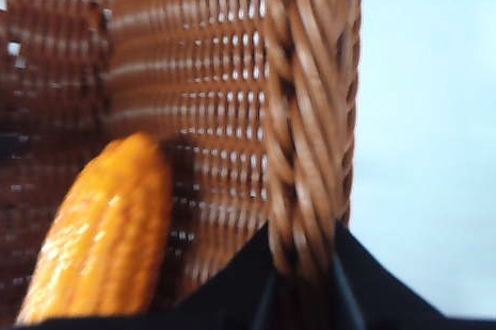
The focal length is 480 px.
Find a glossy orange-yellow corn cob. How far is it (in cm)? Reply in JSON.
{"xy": [100, 254], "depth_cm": 18.7}
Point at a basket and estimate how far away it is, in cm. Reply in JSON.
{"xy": [184, 10], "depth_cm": 21.9}
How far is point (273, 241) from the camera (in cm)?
10.4
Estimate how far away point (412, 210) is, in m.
0.299
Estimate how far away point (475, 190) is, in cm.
28.5
